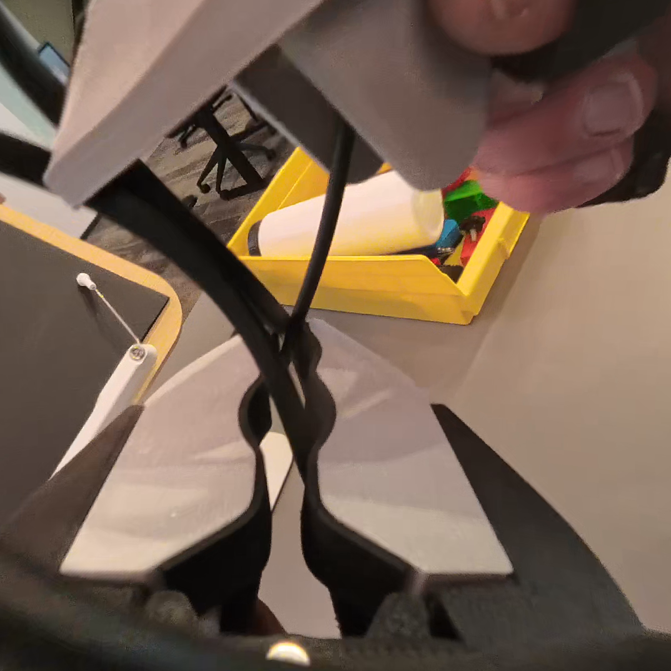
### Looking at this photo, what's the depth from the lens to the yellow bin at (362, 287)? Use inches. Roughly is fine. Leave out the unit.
17

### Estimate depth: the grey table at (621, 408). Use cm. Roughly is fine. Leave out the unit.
31

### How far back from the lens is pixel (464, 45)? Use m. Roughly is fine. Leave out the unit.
0.08

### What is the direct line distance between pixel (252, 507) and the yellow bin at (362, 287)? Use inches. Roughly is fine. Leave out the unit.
15

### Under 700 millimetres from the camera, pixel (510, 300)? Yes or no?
yes

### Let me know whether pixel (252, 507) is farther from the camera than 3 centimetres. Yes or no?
yes

